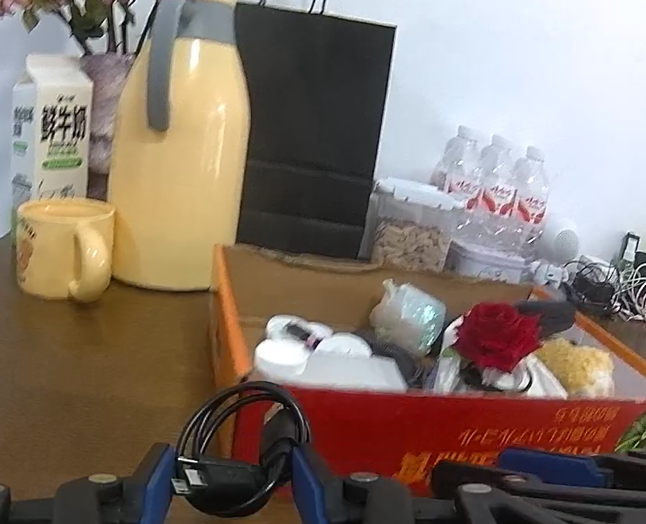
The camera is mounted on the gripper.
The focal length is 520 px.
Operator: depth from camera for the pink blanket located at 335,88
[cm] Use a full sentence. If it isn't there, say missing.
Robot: missing
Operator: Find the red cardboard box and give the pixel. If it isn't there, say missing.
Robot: 448,429
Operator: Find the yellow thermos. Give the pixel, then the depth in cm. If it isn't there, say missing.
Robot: 180,169, 46.8 cm
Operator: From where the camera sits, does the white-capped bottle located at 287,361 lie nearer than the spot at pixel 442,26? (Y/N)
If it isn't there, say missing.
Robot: Y
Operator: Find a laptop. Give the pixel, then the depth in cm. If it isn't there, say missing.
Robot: missing
